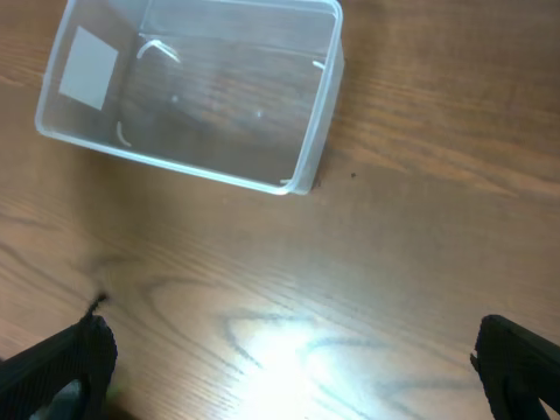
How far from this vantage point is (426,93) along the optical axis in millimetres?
396

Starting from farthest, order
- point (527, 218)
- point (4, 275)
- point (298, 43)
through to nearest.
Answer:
1. point (4, 275)
2. point (298, 43)
3. point (527, 218)

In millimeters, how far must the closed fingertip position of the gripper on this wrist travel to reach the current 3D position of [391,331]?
323

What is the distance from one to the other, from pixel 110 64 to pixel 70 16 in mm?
71

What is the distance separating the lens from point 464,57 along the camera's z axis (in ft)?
1.27

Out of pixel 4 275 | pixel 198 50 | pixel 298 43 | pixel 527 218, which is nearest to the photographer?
pixel 527 218

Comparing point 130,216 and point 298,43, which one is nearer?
point 298,43

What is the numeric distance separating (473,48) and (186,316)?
437 mm

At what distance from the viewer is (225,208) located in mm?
453

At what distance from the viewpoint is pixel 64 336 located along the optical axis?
0.08m

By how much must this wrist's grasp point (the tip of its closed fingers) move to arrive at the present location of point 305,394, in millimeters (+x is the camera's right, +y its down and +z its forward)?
(25, 164, 310)

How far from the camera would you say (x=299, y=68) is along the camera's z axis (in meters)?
0.44

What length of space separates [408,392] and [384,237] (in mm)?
157

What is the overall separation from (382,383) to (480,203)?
207 mm

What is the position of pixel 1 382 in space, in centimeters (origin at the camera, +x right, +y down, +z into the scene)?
(-4.5, 2.8, 6.2)

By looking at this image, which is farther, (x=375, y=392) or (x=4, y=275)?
(x=4, y=275)

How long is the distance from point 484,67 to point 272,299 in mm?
334

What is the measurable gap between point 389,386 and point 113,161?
0.43 meters

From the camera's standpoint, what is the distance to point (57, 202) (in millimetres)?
529

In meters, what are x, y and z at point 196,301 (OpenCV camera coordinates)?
(-0.098, 0.109, 0.453)

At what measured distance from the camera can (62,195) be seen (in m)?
0.53

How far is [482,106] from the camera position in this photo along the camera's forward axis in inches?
14.87

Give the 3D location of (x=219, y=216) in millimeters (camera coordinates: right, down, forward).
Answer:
(-71, 8, 454)

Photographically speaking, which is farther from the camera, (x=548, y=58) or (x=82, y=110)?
(x=82, y=110)

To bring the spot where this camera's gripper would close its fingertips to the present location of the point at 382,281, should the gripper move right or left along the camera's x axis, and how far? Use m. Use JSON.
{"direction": "right", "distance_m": 0.104}

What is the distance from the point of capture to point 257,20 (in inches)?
18.20

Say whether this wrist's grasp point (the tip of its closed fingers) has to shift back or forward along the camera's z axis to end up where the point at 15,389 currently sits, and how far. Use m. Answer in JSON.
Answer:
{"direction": "back", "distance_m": 0.031}
